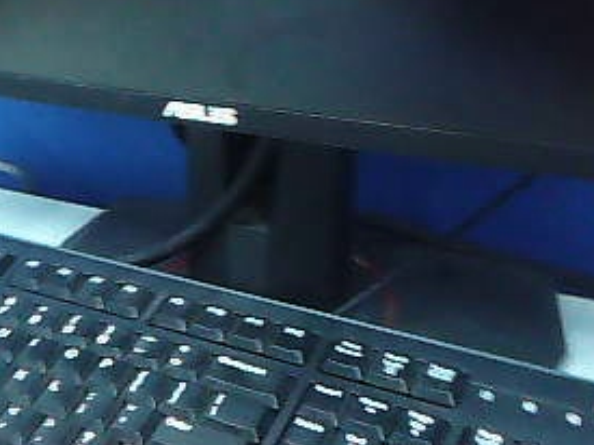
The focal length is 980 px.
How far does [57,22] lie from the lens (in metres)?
0.38

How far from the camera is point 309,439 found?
38.3cm

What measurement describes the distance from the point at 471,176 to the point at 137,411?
216 millimetres

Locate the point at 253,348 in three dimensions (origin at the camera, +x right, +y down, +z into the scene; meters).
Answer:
(-0.018, 0.055, 0.423)

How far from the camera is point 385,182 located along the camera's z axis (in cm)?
53.0

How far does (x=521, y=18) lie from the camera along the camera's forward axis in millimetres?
318

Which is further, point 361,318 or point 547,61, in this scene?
point 361,318

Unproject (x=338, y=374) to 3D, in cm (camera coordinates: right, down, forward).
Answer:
(1.7, 6.3, 40.8)

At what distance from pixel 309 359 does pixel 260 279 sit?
5.7cm

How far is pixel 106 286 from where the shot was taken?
0.46 metres

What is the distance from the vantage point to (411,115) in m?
0.35

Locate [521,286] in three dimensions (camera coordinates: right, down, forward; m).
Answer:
(0.109, 0.032, 0.503)

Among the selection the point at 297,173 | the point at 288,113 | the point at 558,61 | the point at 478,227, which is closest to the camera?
the point at 558,61

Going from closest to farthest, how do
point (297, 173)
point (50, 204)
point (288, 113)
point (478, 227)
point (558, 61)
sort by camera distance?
point (558, 61), point (288, 113), point (297, 173), point (478, 227), point (50, 204)

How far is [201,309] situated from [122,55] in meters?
0.12

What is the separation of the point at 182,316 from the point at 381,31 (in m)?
0.17

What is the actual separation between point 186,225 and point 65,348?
0.09 m

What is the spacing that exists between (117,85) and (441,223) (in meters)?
0.21

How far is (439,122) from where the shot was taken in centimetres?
34.8

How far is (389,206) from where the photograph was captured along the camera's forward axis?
1.761 ft

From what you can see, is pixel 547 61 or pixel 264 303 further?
pixel 264 303

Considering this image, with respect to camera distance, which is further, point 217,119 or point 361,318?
point 361,318

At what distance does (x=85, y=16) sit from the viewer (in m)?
0.38
